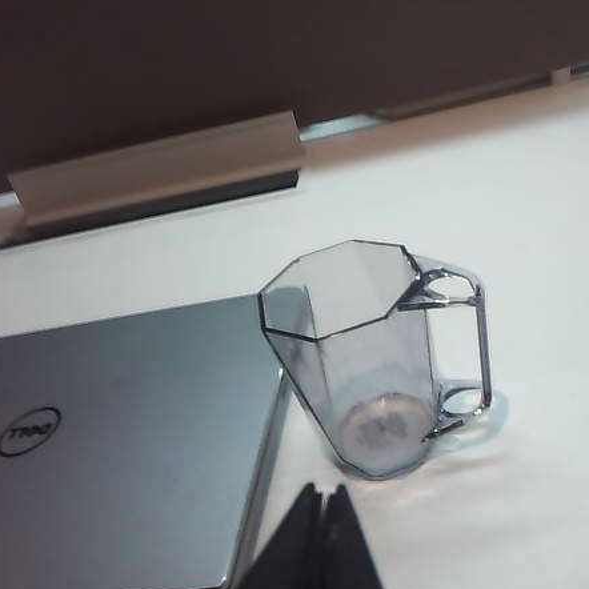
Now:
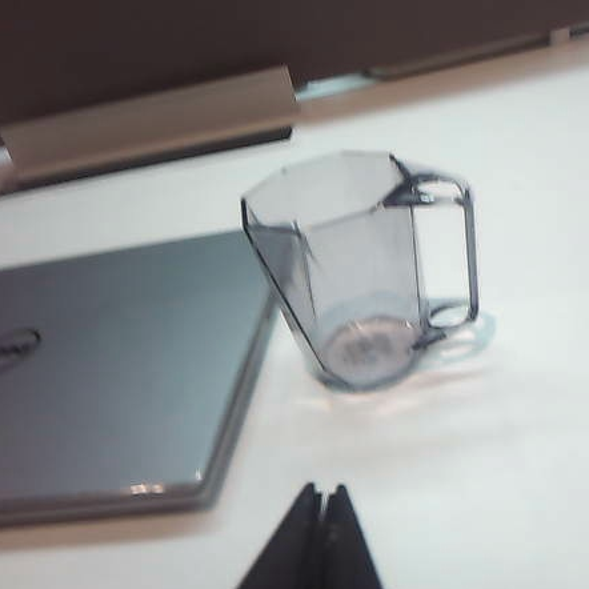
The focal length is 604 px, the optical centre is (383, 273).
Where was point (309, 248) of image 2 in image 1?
[325, 350]
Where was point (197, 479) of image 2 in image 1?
[222, 581]
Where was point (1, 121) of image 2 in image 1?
[11, 169]
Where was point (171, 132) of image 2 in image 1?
[178, 177]
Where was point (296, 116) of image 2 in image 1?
[302, 159]
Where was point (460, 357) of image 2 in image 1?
[474, 441]
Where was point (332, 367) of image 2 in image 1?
[348, 452]
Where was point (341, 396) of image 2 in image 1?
[358, 483]
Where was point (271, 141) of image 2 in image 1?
[278, 190]
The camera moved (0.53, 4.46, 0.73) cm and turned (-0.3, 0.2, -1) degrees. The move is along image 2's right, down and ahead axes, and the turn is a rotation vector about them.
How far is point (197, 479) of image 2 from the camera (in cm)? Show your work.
In image 1: (222, 581)
Lens distortion: small
Corrected for the turn = (222, 581) rotated by (0.3, -0.2, 1) degrees = (215, 574)
Parallax in y = 574 - 479 = 95 px
Pixels from centre = 574 - 273 = 301 px
Depth = (focal length * move down - pixels from centre * move ahead) / parallax = (604 * 4.46 - 301 * 0.73) / 95 = (2693.84 - 219.73) / 95 = 2474.11 / 95 = 26.0 cm
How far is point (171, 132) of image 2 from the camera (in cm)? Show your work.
In image 1: (178, 177)
Lens distortion: small
Corrected for the turn = (178, 177) rotated by (0.3, -0.2, 1) degrees = (177, 170)
Parallax in y = 170 - 132 = 38 px
Pixels from centre = 170 - 273 = -103 px
Depth = (focal length * move down - pixels from centre * move ahead) / parallax = (604 * 4.46 - (-103) * 0.73) / 38 = (2693.84 - (-75.19)) / 38 = 2769.03 / 38 = 72.9 cm
